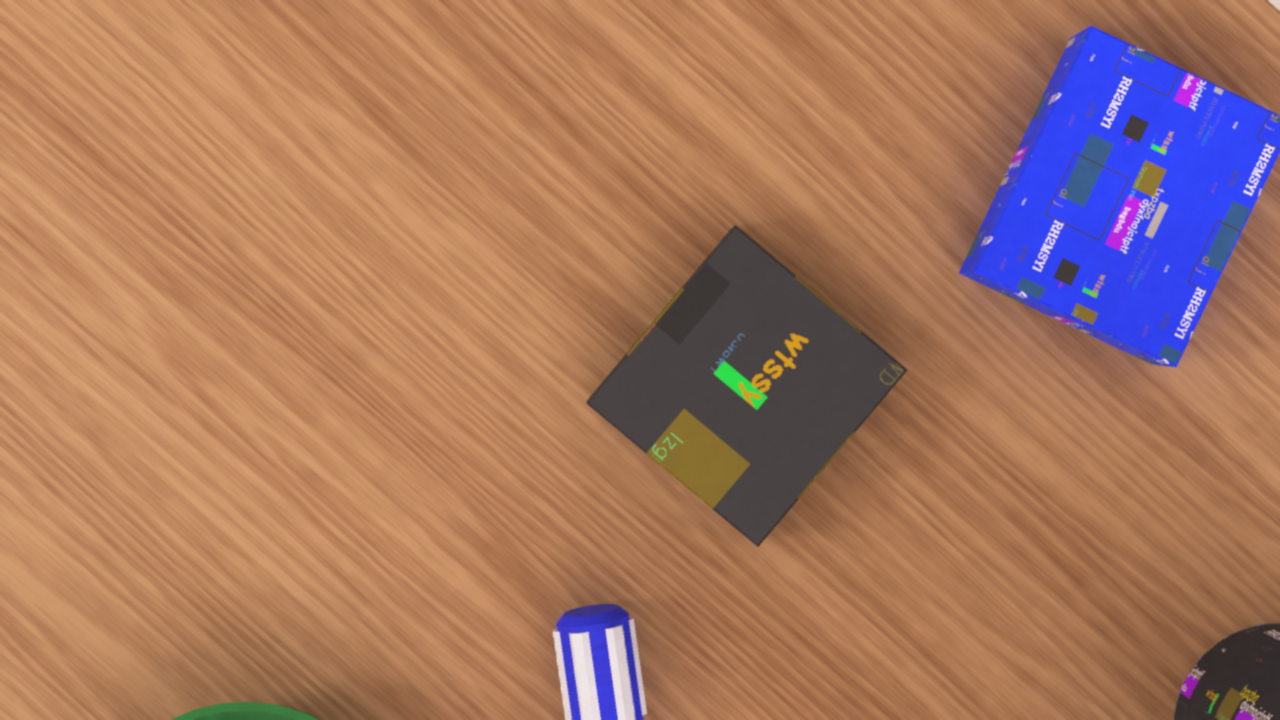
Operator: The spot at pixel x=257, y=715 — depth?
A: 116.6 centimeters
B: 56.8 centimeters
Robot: B
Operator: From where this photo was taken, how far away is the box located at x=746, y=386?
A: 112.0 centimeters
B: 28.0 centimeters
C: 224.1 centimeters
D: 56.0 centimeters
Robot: D
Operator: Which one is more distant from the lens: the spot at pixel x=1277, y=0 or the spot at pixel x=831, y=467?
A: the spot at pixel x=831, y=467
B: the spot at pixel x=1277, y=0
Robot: B
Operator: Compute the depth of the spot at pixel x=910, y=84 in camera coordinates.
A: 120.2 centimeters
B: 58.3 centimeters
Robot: B
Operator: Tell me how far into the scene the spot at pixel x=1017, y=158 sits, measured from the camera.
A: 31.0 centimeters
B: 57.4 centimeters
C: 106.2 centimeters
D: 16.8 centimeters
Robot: B
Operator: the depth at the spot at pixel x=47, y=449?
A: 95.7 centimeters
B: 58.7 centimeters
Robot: B
